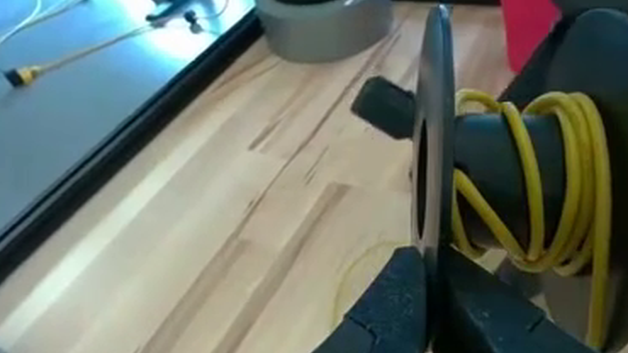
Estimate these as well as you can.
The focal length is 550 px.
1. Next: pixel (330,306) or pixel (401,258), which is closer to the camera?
Pixel (401,258).
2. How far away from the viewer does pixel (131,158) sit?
48.7 cm.
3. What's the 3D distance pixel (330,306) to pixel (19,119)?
220.6 cm.
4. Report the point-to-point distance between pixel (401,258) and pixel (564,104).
5.8 cm.
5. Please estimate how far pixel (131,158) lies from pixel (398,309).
44.6 cm.
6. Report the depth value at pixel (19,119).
219.9 cm.
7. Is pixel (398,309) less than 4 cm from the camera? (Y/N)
N.
